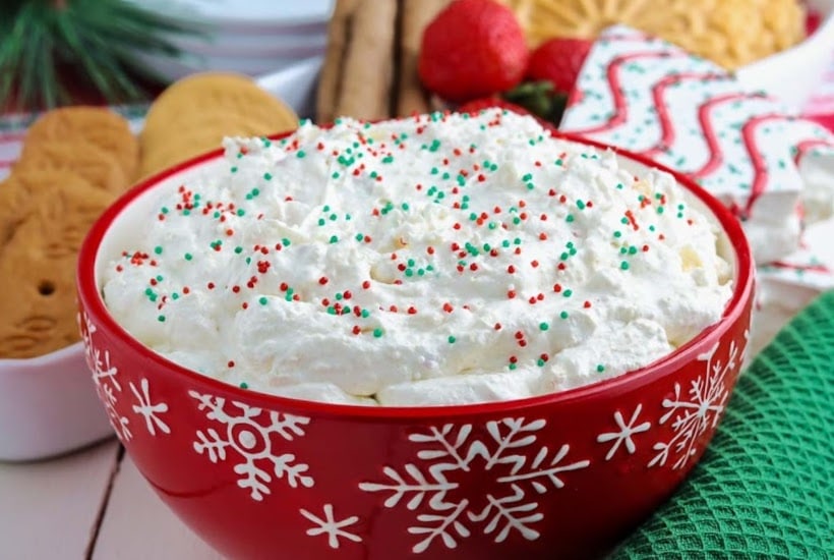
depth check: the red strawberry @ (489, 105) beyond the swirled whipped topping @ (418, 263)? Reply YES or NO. YES
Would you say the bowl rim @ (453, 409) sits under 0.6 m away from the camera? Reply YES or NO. YES
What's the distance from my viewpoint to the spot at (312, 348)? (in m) 0.307 m
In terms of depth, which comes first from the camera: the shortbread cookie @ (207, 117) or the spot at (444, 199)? The spot at (444, 199)
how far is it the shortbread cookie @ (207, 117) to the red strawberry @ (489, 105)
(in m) 0.090 m
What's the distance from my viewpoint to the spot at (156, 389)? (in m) 0.313 m
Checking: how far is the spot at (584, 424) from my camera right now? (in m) 0.303 m
